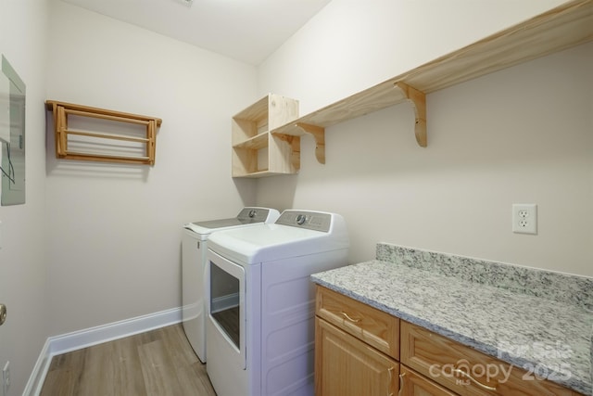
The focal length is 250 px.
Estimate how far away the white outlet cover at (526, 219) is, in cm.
94.8
